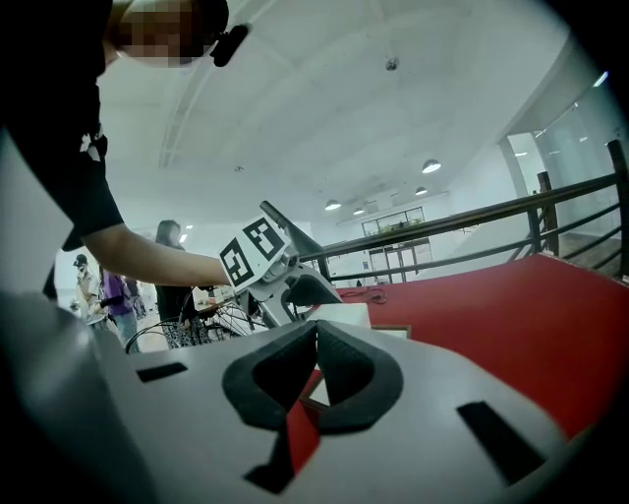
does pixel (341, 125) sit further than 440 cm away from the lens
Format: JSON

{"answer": false}

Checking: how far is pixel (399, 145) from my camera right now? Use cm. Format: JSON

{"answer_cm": 338.7}

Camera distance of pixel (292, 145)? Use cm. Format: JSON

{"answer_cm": 314.2}

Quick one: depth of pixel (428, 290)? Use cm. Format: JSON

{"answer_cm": 51.1}

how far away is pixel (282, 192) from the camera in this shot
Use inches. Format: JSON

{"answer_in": 178.9}

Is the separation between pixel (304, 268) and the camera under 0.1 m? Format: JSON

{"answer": false}

